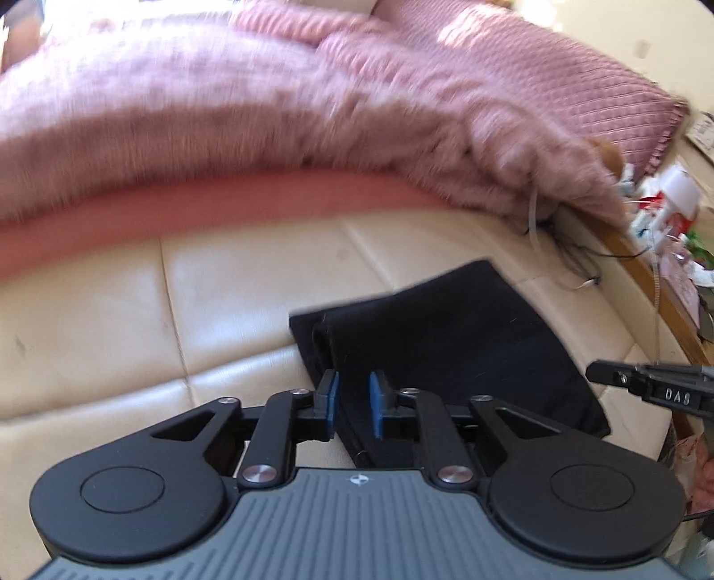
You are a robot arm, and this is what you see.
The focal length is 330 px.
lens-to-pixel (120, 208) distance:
26 centimeters
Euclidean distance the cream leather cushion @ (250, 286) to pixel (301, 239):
8 centimeters
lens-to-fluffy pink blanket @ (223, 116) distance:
29 centimeters
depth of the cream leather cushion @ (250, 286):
25 centimeters
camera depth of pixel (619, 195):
40 centimeters
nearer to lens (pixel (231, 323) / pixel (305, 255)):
pixel (231, 323)
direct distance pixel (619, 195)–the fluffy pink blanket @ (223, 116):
57 centimeters
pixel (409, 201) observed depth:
41 centimeters
